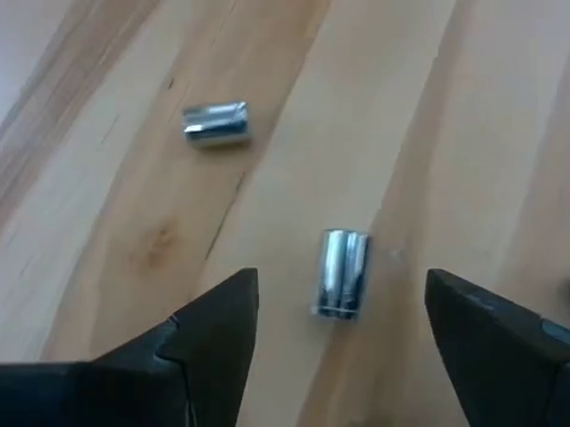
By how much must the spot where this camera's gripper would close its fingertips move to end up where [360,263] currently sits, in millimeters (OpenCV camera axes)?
(6, -5, 6)

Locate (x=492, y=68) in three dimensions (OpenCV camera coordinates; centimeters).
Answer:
(7.6, -5.3, 13.6)

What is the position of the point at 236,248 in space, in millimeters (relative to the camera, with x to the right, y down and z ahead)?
(-15, 11, 127)

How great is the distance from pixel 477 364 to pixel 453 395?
1.97 inches

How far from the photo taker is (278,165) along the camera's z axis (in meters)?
0.131

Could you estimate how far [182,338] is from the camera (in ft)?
0.218

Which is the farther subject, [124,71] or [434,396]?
[124,71]

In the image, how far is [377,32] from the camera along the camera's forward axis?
0.139 meters

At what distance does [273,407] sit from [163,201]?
0.246 feet

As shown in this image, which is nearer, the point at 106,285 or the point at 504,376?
the point at 504,376

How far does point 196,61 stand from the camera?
0.138m

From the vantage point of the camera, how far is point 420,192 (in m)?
0.129

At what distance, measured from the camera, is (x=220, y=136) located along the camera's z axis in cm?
12.5

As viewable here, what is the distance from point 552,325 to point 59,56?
166 mm

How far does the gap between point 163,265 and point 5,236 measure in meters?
0.052

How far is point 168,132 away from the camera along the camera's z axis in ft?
0.440

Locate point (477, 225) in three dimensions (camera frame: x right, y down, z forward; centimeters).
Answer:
(6.5, 0.4, 12.6)

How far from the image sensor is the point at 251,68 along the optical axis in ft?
0.451

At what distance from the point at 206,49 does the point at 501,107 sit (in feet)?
0.354

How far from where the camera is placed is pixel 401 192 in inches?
5.07

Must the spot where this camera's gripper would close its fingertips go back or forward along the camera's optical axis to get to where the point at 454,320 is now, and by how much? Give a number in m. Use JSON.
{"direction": "back", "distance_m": 0.022}

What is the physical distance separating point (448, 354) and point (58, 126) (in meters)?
0.140

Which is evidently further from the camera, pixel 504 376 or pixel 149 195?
pixel 149 195

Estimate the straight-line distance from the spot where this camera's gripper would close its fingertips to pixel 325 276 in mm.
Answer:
9

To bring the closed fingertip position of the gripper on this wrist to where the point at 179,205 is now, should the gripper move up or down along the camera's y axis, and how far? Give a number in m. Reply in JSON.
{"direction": "up", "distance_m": 0.023}

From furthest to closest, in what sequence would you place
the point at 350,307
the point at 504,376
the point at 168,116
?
1. the point at 168,116
2. the point at 350,307
3. the point at 504,376

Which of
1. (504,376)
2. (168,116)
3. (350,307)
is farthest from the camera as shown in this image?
(168,116)
